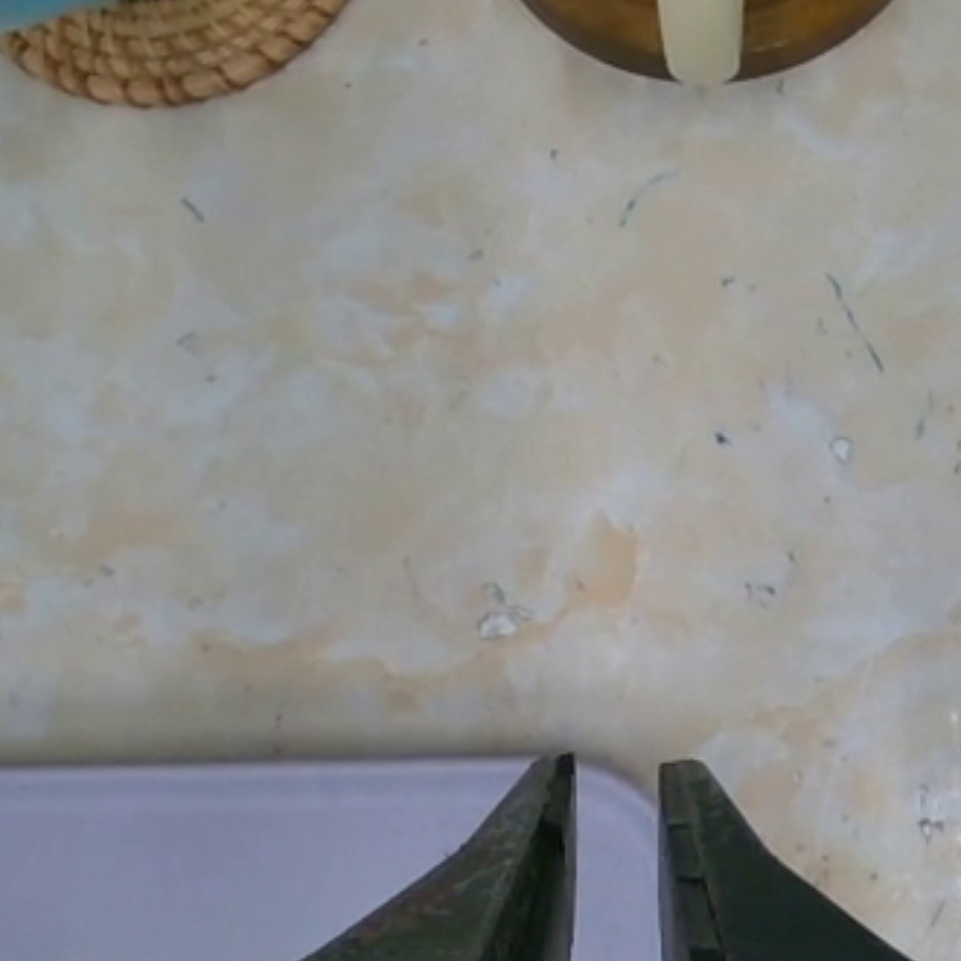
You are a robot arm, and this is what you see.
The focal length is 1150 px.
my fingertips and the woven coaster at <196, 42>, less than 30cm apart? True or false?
True

